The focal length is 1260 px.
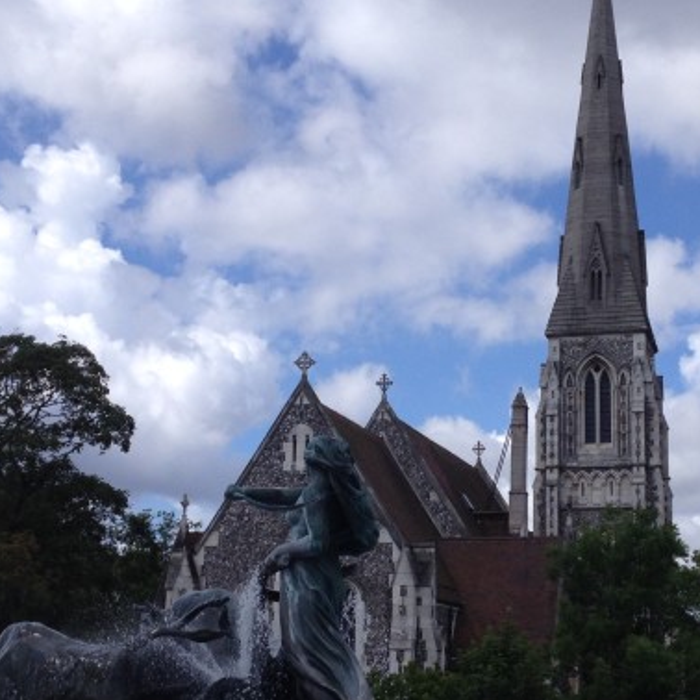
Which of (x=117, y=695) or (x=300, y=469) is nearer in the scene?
(x=117, y=695)

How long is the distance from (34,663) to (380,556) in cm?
2502

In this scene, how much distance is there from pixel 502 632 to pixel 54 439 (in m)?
17.4

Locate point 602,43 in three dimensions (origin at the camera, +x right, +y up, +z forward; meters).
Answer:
(12.31, 14.89, 61.42)

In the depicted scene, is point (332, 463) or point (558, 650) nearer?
point (332, 463)

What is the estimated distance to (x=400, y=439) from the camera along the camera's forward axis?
1709 inches

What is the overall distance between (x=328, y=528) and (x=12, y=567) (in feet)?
71.9

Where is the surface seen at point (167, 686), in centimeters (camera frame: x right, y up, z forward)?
(-164, -303, 1137)

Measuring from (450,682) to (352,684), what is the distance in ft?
36.1

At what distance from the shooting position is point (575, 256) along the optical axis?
57.7 metres

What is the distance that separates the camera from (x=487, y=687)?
22.1 meters

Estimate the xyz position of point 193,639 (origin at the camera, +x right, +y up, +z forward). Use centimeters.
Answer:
(-144, -268, 1166)

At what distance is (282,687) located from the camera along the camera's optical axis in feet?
38.6

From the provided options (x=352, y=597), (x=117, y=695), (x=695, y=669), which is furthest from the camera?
(x=352, y=597)

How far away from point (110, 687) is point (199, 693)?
0.80 meters

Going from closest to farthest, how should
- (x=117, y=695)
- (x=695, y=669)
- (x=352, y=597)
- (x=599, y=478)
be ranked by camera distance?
(x=117, y=695)
(x=695, y=669)
(x=352, y=597)
(x=599, y=478)

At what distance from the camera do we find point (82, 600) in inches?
1385

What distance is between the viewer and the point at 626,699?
857 inches

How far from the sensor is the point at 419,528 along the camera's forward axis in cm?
3946

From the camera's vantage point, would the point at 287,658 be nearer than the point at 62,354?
Yes

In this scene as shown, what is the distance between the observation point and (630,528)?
23.7m

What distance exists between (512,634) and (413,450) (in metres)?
19.8

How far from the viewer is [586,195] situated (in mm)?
59425
